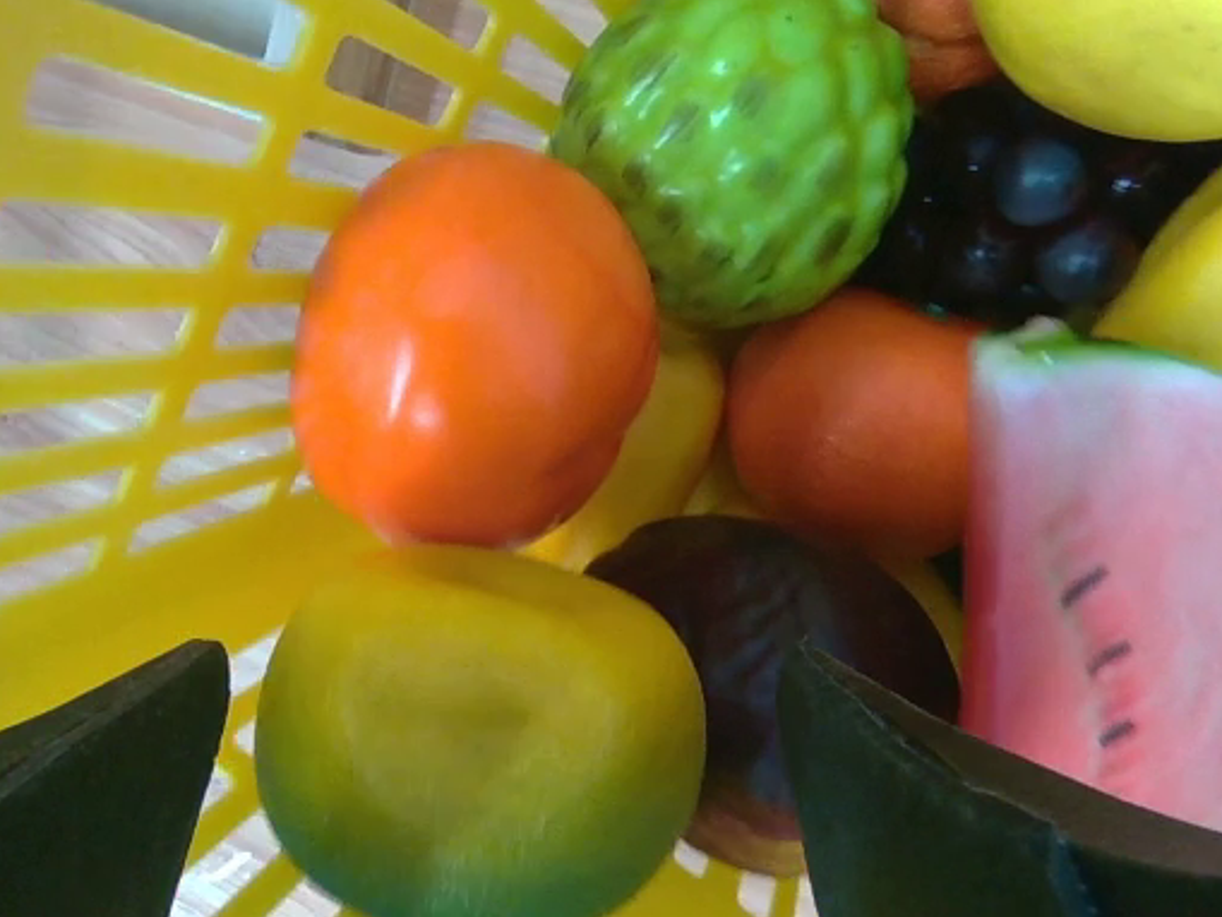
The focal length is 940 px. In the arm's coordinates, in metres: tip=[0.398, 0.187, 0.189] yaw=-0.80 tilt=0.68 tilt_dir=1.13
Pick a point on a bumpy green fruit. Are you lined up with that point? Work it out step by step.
Bumpy green fruit: pixel (740, 109)
Where the gripper would land, going straight down: (497, 668)
Offset right in the picture ≈ 0.030 m
Offset up in the picture ≈ 0.092 m
Picture right, in the arm's axes = (cos(yaw), sin(yaw)) = (cos(-0.80), sin(-0.80)) = (0.697, -0.717)
Picture up, in the arm's axes = (-sin(yaw), cos(yaw)) = (0.717, 0.697)
Move = offset right × picture right + offset up × picture up = 0.030 × (0.697, -0.717) + 0.092 × (0.717, 0.697) = (0.087, 0.043) m
New position = tip + move = (0.398, 0.187) + (0.087, 0.043) = (0.485, 0.230) m
Distance to move = √(0.087² + 0.043²) = 0.097 m
Lined up (within 0.02 m)? 0.097 ≥ 0.02, so no
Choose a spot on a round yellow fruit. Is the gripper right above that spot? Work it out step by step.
Round yellow fruit: pixel (483, 718)
Where the gripper would land, going straight down: (497, 668)
Offset right in the picture ≈ 0.004 m
Offset up in the picture ≈ 0.000 m
Picture right, in the arm's axes = (cos(yaw), sin(yaw)) = (cos(-0.80), sin(-0.80)) = (0.697, -0.717)
Picture up, in the arm's axes = (-sin(yaw), cos(yaw)) = (0.717, 0.697)
Move = offset right × picture right + offset up × picture up = 0.004 × (0.697, -0.717) + 0.000 × (0.717, 0.697) = (0.003, -0.003) m
New position = tip + move = (0.398, 0.187) + (0.003, -0.003) = (0.401, 0.184) m
Distance to move = √(0.003² + (-0.003)²) = 0.004 m
Lined up (within 0.02 m)? 0.004 < 0.02, so yes
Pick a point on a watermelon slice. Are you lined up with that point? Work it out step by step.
Watermelon slice: pixel (1139, 526)
Where the gripper would land, going straight down: (497, 668)
Offset right in the picture ≈ 0.097 m
Offset up in the picture ≈ 0.023 m
Picture right, in the arm's axes = (cos(yaw), sin(yaw)) = (cos(-0.80), sin(-0.80)) = (0.697, -0.717)
Picture up, in the arm's axes = (-sin(yaw), cos(yaw)) = (0.717, 0.697)
Move = offset right × picture right + offset up × picture up = 0.097 × (0.697, -0.717) + 0.023 × (0.717, 0.697) = (0.084, -0.054) m
New position = tip + move = (0.398, 0.187) + (0.084, -0.054) = (0.482, 0.133) m
Distance to move = √(0.084² + (-0.054)²) = 0.100 m
Lined up (within 0.02 m)? 0.100 ≥ 0.02, so no
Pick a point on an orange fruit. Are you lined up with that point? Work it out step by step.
Orange fruit: pixel (478, 325)
Where the gripper would land, going straight down: (497, 668)
Offset right in the picture ≈ -0.006 m
Offset up in the picture ≈ 0.054 m
Picture right, in the arm's axes = (cos(yaw), sin(yaw)) = (cos(-0.80), sin(-0.80)) = (0.697, -0.717)
Picture up, in the arm's axes = (-sin(yaw), cos(yaw)) = (0.717, 0.697)
Move = offset right × picture right + offset up × picture up = -0.006 × (0.697, -0.717) + 0.054 × (0.717, 0.697) = (0.035, 0.042) m
New position = tip + move = (0.398, 0.187) + (0.035, 0.042) = (0.433, 0.229) m
Distance to move = √(0.035² + 0.042²) = 0.055 m
Lined up (within 0.02 m)? 0.055 ≥ 0.02, so no
